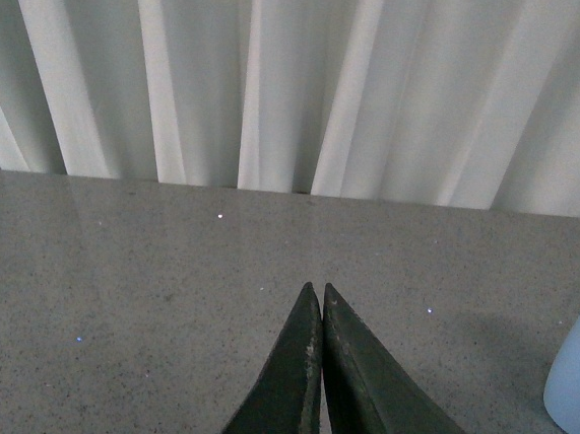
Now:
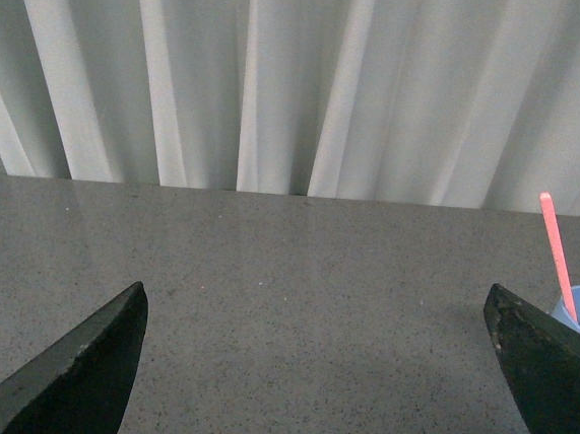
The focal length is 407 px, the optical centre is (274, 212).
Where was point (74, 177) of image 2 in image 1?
[70, 173]
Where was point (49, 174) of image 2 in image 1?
[43, 169]
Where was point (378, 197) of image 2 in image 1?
[383, 196]
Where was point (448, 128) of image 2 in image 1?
[458, 126]
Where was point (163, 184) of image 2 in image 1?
[161, 180]
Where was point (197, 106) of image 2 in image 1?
[197, 102]
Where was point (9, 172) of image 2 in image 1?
[2, 167]
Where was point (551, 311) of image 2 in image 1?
[564, 321]
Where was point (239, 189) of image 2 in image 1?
[240, 186]
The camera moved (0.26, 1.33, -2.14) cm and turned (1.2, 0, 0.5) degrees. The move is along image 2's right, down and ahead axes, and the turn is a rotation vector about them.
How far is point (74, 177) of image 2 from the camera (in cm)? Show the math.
Same point in image 1: (70, 173)
Lens distortion: small
Corrected for the turn = (70, 173) rotated by (-1.2, 0, -0.5) degrees = (70, 183)
Shift in y = 183 - 177 = 6 px, too small to triangulate
Depth by eye ≈ 71.1 cm
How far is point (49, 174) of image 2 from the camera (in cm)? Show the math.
Same point in image 1: (43, 169)
Lens distortion: small
Corrected for the turn = (43, 169) rotated by (-1.2, 0, -0.5) degrees = (43, 180)
Shift in x = 43 - 49 = -6 px, too small to triangulate
Depth by eye ≈ 72.3 cm
